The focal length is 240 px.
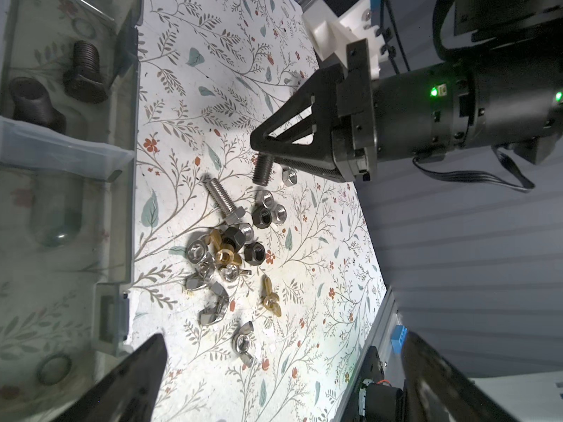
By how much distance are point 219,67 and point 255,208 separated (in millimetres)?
182

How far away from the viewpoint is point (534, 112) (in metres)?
0.14

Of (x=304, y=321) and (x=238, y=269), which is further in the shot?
(x=304, y=321)

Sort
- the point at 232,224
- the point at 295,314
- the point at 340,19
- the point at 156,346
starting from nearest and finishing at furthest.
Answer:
the point at 156,346 → the point at 340,19 → the point at 232,224 → the point at 295,314

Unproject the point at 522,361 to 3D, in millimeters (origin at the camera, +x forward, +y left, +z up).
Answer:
(528, -543, -317)

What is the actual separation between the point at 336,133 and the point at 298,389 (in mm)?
304

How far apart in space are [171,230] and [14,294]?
0.335 ft

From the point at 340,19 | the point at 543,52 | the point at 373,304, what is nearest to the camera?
the point at 543,52

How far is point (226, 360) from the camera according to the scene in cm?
23.8

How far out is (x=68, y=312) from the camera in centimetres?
15.7

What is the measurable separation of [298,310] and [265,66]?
0.37m

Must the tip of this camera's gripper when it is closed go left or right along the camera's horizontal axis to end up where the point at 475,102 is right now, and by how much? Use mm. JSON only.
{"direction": "right", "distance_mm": 116}

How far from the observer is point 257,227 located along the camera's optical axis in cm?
31.2

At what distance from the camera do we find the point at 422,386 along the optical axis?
0.08m

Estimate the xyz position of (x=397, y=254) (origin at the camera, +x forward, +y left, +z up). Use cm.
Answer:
(62.5, -30.8, -10.7)

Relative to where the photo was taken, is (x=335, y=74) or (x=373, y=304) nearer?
(x=335, y=74)

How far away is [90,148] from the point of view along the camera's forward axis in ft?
0.47

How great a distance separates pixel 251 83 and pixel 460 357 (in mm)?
771

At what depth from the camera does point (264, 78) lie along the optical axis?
392mm

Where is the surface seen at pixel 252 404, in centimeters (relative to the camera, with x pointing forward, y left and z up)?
(25.1, 3.0, -19.1)

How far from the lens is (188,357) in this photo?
21.1 centimetres

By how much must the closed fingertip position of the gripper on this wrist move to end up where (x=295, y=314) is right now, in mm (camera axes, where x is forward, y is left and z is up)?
(237, -19, -85)

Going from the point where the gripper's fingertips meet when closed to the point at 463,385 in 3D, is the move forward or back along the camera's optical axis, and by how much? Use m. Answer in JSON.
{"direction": "back", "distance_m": 0.027}

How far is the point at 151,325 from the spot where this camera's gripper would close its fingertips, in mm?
150

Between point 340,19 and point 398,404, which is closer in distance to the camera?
point 340,19

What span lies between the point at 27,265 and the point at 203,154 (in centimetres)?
16.6

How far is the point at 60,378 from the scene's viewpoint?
149mm
